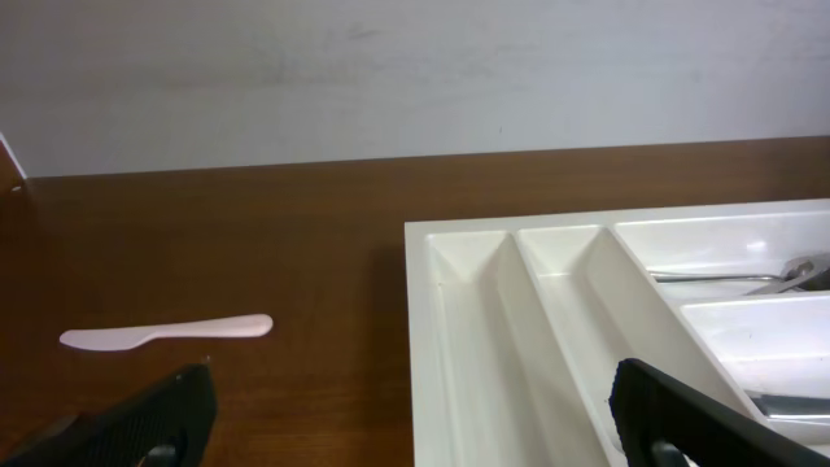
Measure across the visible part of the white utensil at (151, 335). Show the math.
Real span ≈ 17.0 cm
Edge pixels: (63, 343), (271, 325)
Span in the image = √((271 - 63)² + (343 - 325)²) = 209 px
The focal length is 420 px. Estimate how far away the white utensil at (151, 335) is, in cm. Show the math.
Depth = focal length · real span / span in the image = 420 · 17.0 / 209 = 34.2 cm
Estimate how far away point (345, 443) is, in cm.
25.9
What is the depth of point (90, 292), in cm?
39.0
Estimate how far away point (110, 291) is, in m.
0.39
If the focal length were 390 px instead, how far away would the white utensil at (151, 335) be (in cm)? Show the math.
Depth = focal length · real span / span in the image = 390 · 17.0 / 209 = 31.7 cm
